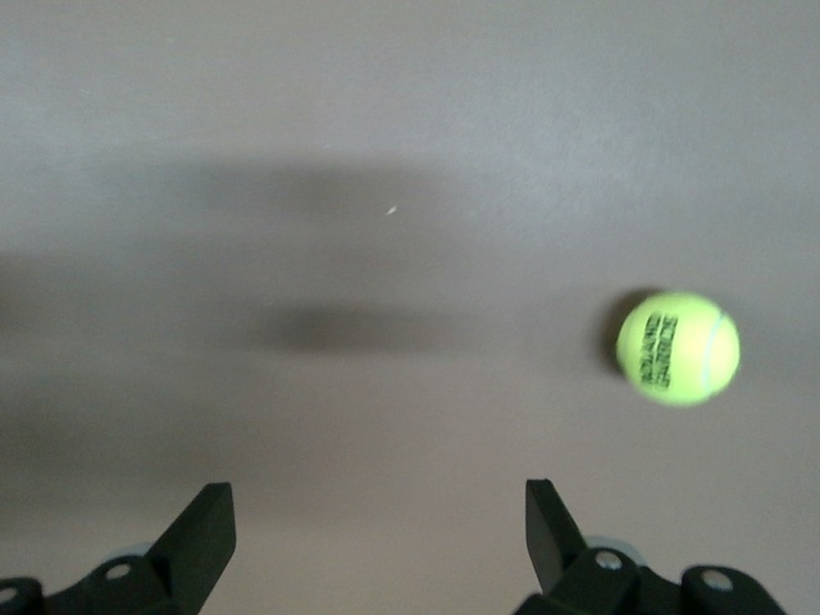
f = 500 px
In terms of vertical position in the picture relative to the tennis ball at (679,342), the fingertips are further down.
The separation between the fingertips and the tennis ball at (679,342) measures 8 inches.
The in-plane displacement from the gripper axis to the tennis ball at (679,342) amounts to 7 inches to the right and 1 inch up.
